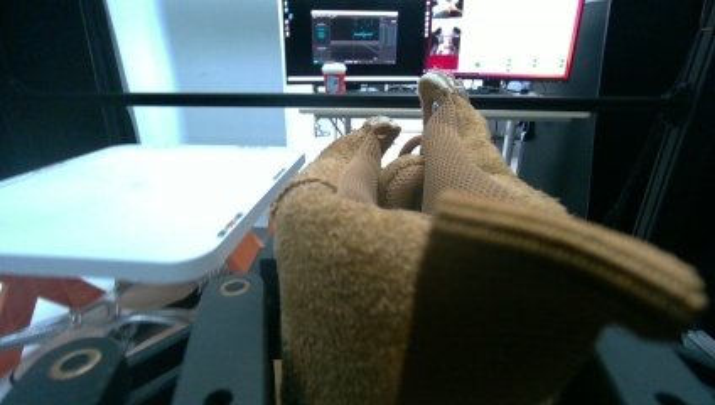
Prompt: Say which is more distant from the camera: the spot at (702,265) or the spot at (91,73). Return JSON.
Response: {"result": "spot at (91,73)"}

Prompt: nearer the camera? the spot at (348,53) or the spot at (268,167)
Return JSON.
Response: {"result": "spot at (268,167)"}

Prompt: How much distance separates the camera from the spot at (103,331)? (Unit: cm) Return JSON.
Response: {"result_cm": 30}

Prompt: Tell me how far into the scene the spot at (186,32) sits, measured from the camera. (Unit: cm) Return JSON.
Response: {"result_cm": 151}

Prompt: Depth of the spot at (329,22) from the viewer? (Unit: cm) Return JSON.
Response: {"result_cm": 153}

